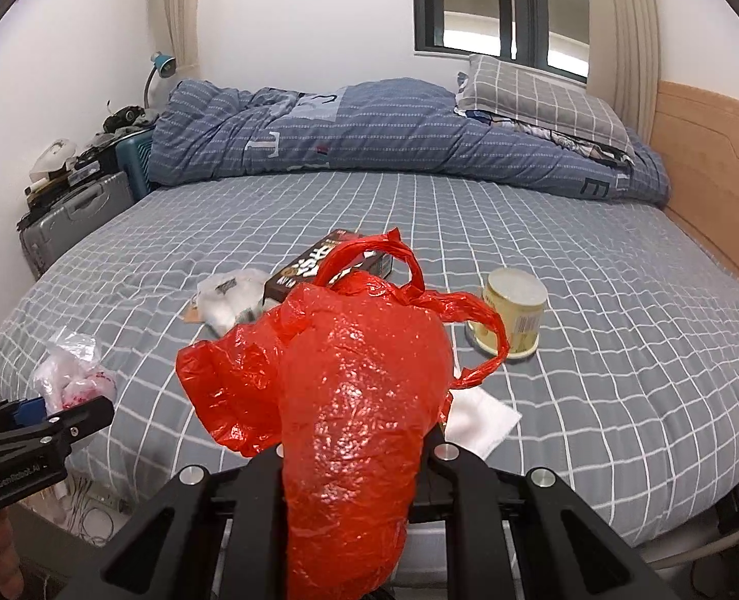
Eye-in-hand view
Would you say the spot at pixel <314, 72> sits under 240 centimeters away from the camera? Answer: yep
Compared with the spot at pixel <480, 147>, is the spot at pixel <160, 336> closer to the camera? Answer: yep
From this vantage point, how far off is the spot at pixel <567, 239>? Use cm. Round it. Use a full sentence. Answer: In camera coordinates, the spot at pixel <567, 239> has a depth of 56 centimeters.
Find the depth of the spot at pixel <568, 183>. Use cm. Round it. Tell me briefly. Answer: The depth of the spot at pixel <568, 183> is 82 centimeters.
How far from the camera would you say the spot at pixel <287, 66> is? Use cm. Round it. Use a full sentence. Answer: Seen from the camera, the spot at pixel <287, 66> lies at a depth of 104 centimeters.
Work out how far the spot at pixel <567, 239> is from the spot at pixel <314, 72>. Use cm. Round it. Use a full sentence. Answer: The actual distance between the spot at pixel <567, 239> and the spot at pixel <314, 72> is close to 115 centimeters.
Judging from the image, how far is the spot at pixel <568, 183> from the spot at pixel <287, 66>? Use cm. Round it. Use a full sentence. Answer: The spot at pixel <568, 183> and the spot at pixel <287, 66> are 117 centimeters apart.
